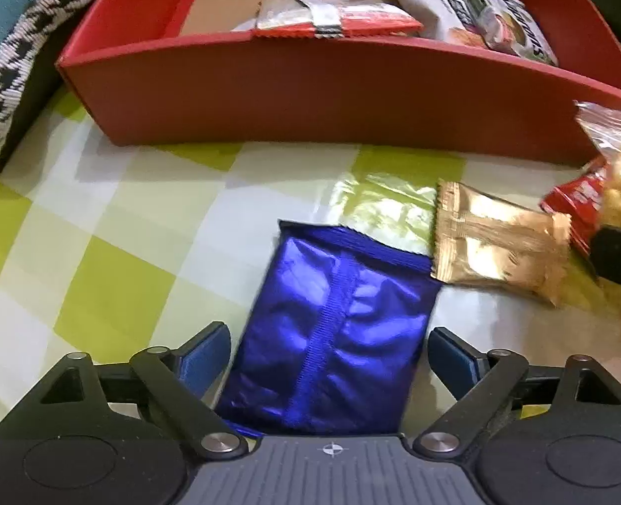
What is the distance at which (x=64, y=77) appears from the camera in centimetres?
12.5

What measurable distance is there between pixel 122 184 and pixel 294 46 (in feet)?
0.376

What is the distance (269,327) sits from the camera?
141mm

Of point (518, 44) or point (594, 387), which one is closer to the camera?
point (594, 387)

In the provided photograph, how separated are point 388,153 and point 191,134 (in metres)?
0.100

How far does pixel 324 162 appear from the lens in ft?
0.584

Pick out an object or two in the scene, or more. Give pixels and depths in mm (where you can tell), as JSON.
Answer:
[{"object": "shiny blue foil packet", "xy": [333, 333], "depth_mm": 139}, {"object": "red-and-white packet", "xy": [333, 17], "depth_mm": 117}, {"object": "houndstooth cloth", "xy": [10, 59]}, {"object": "gold packet", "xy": [497, 249], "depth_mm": 160}, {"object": "red box", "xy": [333, 99], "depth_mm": 149}]

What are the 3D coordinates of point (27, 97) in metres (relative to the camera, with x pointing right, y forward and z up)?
(-0.165, 0.154, 0.087)

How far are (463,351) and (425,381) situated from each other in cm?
4.2

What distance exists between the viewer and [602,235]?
3.78 inches

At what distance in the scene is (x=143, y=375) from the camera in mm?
85

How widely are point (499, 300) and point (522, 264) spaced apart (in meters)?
0.021

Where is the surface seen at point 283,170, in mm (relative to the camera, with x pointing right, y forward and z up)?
(-13, 177, 40)

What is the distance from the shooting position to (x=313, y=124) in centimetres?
16.7

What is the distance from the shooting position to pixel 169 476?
0.050m

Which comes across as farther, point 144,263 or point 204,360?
point 144,263

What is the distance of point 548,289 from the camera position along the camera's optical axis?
15.3 centimetres

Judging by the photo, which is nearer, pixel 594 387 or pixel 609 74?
pixel 594 387
